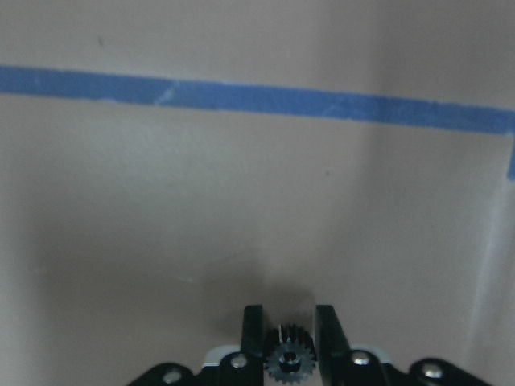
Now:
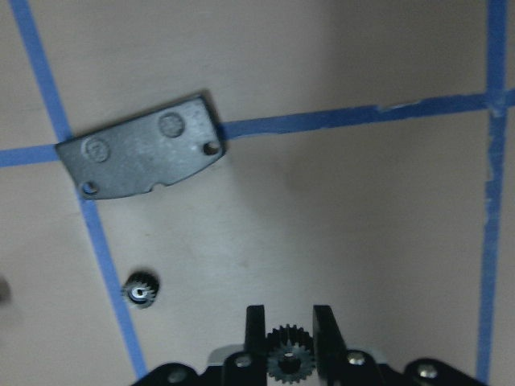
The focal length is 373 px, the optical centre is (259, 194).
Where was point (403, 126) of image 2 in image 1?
out of view
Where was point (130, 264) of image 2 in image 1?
out of view
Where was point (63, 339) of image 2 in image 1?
out of view
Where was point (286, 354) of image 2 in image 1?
moved
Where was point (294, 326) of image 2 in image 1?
moved
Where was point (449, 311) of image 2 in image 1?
out of view
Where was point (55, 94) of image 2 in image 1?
out of view
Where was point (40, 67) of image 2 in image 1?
out of view
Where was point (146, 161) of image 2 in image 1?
out of view
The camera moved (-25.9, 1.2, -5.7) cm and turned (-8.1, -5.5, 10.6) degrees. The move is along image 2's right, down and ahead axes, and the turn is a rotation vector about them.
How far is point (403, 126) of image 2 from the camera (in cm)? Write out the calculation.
In image 1: out of view, so can't triangulate
Estimated depth ≈ 20.6 cm
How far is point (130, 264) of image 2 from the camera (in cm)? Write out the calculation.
In image 1: out of view, so can't triangulate
Estimated depth ≈ 23.8 cm
